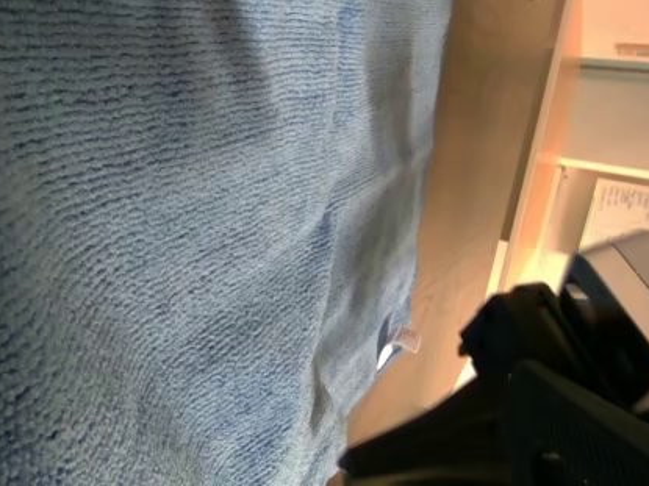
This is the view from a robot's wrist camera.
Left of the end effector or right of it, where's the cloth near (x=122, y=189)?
For the cloth near (x=122, y=189), it's left.
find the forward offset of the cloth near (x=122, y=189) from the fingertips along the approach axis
The cloth near (x=122, y=189): 2.5 cm.
